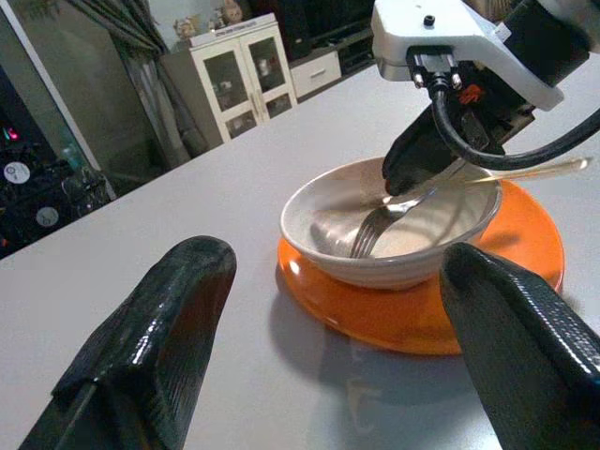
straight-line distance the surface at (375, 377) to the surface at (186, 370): 17.0cm
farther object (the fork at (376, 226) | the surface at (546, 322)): the fork at (376, 226)
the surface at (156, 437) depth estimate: 6.3cm
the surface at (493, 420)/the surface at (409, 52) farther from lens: the surface at (409, 52)
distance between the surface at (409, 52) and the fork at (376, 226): 15.8cm
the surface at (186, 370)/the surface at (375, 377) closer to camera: the surface at (186, 370)
